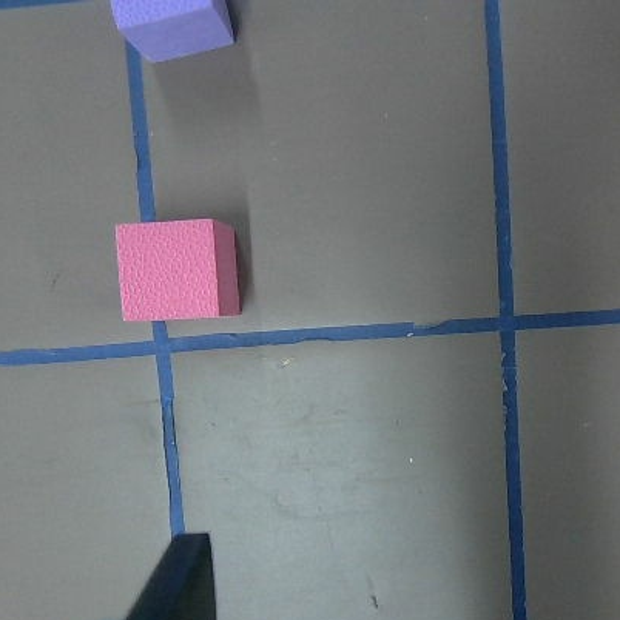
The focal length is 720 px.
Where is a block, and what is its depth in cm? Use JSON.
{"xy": [178, 273], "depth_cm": 43.4}
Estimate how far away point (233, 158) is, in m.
0.484
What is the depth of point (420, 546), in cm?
50.9
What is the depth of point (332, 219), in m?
0.487
